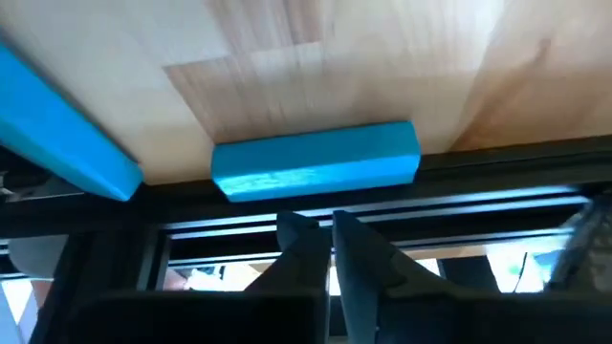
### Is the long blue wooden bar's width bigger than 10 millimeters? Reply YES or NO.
YES

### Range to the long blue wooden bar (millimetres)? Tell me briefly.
It's roughly 112 millimeters from the lens.

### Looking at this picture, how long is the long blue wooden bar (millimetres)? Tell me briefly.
76 millimeters.

